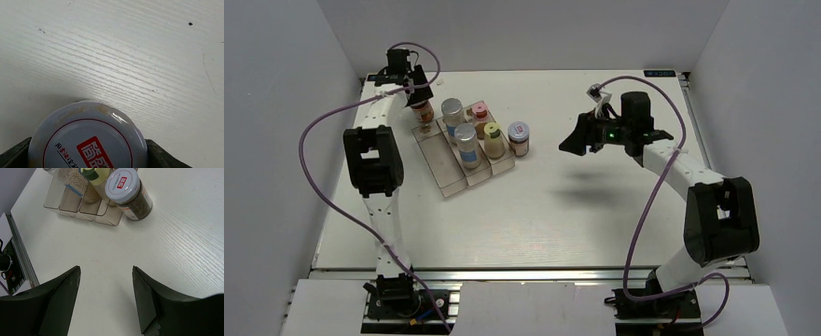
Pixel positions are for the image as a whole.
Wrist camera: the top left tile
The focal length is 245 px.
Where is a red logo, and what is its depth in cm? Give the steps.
Pixel: (86, 159)
Edge pixels: (86, 164), (105, 153)
Apparent size = √((105 - 86)² + (164 - 153)²) = 22 px
True size ≈ 1.1 cm
Distance = focal length · true size / apparent size = 245 · 1.1 / 22 = 12.2 cm
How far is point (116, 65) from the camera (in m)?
0.214
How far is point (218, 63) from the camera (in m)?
0.225
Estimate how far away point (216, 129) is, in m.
0.233
